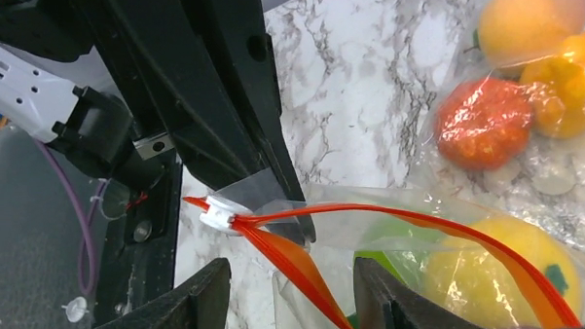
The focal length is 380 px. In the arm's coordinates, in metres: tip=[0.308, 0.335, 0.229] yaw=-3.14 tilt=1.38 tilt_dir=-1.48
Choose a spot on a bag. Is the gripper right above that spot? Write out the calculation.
Bag: pixel (520, 131)
Spot straight below the gripper: (291, 263)
Gap right in the image ≈ 0.125 m
Gap up in the image ≈ 0.143 m
Image right, in the arm's axes = (cos(yaw), sin(yaw)) = (cos(-3.14), sin(-3.14)) = (-1.000, -0.002)
Image up, in the arm's axes = (-sin(yaw), cos(yaw)) = (0.002, -1.000)
Move = gap right × image right + gap up × image up = 0.125 × (-1.000, -0.002) + 0.143 × (0.002, -1.000) = (-0.125, -0.143) m
Target = tip + move = (0.308, 0.335) + (-0.125, -0.143) = (0.183, 0.192) m
Length of the move = √((-0.125)² + (-0.143)²) = 0.190 m
Lined up (within 0.02 m)? 0.190 ≥ 0.02, so no
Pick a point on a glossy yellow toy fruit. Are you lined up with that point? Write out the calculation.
Glossy yellow toy fruit: pixel (531, 16)
Spot straight below the gripper: (291, 263)
Gap right in the image ≈ 0.152 m
Gap up in the image ≈ 0.227 m
Image right, in the arm's axes = (cos(yaw), sin(yaw)) = (cos(-3.14), sin(-3.14)) = (-1.000, -0.002)
Image up, in the arm's axes = (-sin(yaw), cos(yaw)) = (0.002, -1.000)
Move = gap right × image right + gap up × image up = 0.152 × (-1.000, -0.002) + 0.227 × (0.002, -1.000) = (-0.152, -0.227) m
Target = tip + move = (0.308, 0.335) + (-0.152, -0.227) = (0.156, 0.108) m
Length of the move = √((-0.152)² + (-0.227)²) = 0.273 m
Lined up (within 0.02 m)? 0.273 ≥ 0.02, so no
